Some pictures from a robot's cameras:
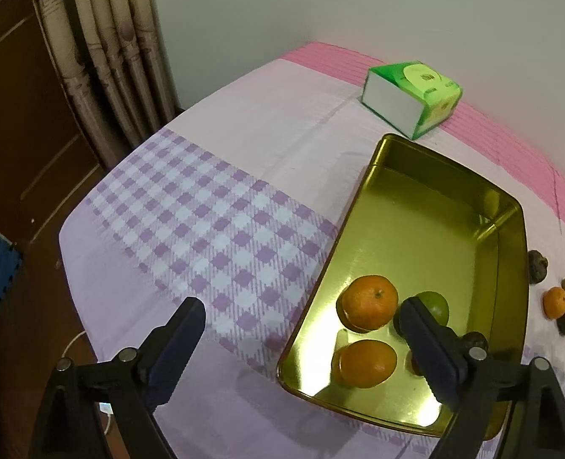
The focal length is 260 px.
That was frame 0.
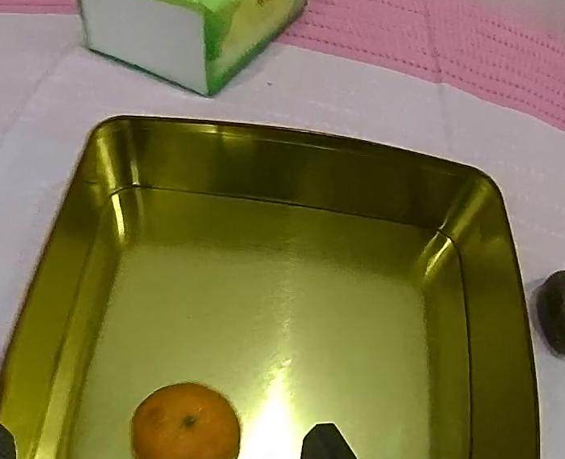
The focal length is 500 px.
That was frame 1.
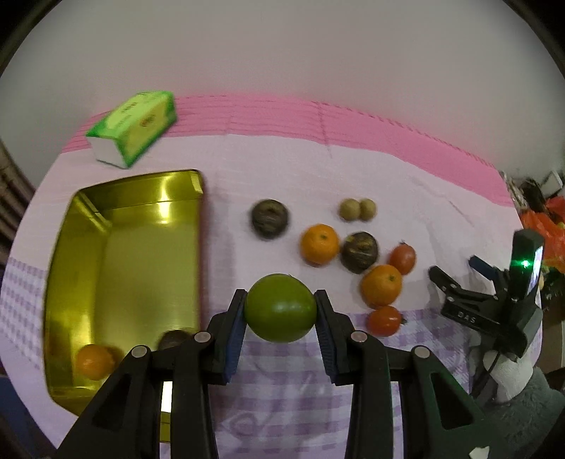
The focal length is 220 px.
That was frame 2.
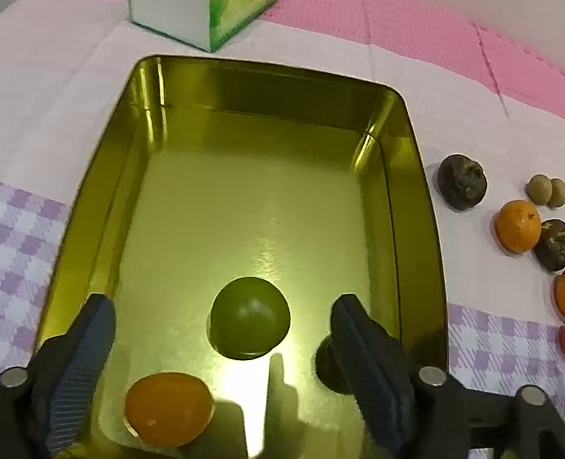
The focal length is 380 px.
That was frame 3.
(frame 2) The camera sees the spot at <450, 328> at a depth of 7.6 inches.
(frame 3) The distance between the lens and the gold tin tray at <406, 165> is 8.7 inches.
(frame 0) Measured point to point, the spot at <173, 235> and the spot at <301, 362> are 6.1 inches apart.
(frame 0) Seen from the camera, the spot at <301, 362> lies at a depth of 6.8 inches.
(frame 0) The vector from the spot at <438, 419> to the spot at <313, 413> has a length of 4.2 inches.
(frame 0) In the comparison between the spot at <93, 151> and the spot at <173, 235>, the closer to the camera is the spot at <173, 235>.
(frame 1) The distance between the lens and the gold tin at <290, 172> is 8.7 inches.
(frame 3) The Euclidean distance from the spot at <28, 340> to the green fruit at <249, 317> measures 4.8 inches.
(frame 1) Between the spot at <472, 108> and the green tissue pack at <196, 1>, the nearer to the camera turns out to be the green tissue pack at <196, 1>.
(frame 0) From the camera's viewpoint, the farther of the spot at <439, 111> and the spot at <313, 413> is the spot at <439, 111>.
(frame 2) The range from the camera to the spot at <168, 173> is 7.4 inches.
